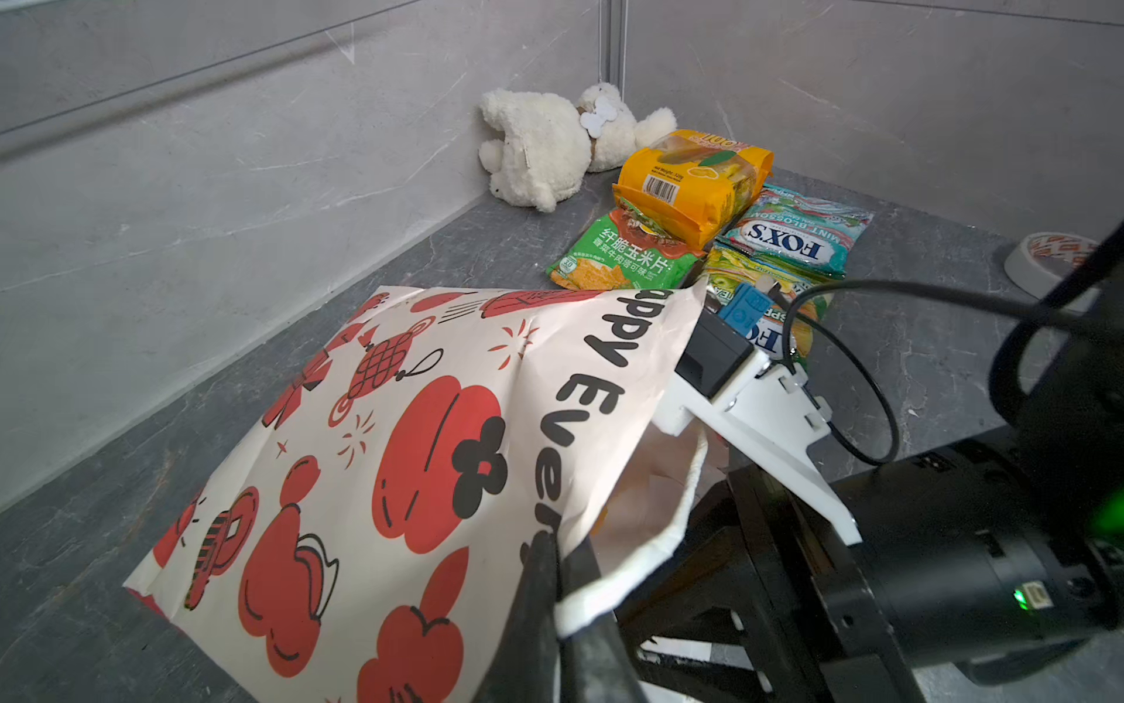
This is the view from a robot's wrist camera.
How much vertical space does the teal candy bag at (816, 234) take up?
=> 0.035 m
